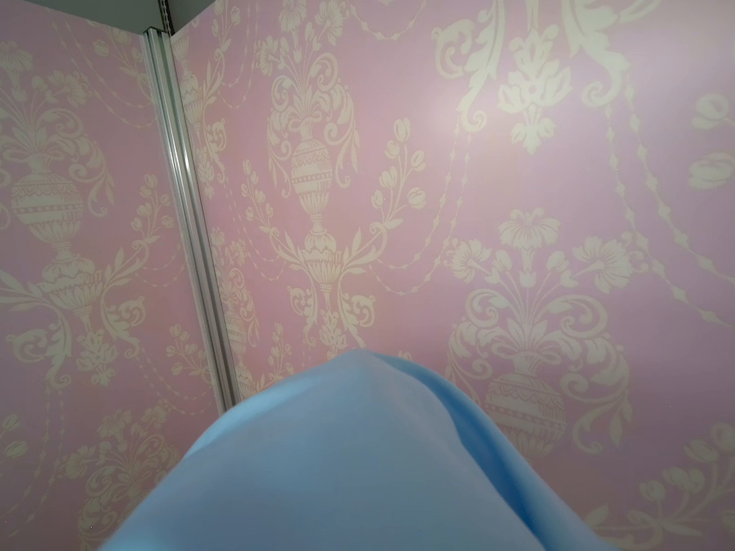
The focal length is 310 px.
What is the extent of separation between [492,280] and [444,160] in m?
0.134

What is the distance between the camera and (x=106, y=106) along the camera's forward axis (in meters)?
0.497

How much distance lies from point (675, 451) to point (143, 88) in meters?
0.871

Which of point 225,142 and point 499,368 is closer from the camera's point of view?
point 499,368

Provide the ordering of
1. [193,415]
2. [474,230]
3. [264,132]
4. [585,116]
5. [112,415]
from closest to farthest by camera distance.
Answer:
[585,116]
[474,230]
[264,132]
[112,415]
[193,415]

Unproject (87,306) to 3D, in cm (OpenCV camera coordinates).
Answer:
(-47.0, 4.8, 49.3)

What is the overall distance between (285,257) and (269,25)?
1.044ft

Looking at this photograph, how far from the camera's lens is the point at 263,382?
25.64 inches

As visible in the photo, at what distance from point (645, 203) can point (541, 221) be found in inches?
2.90

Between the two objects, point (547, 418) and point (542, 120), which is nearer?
point (542, 120)

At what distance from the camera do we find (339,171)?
420mm

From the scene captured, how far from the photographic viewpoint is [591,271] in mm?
297

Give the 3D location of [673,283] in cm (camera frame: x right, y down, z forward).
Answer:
(25.1, 0.6, 26.9)

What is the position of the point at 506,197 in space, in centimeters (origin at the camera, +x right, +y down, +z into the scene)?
(13.8, -7.4, 31.9)

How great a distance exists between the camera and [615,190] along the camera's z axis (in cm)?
27.3

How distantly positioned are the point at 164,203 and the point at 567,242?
0.660m

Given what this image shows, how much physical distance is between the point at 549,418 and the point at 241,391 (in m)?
0.623

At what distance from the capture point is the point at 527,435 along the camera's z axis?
1.212 feet

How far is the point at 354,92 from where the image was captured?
0.379m

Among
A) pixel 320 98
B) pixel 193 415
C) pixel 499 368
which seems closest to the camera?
pixel 499 368

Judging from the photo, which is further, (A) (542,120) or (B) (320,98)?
(B) (320,98)

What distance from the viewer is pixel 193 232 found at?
0.615m

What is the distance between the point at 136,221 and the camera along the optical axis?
546mm
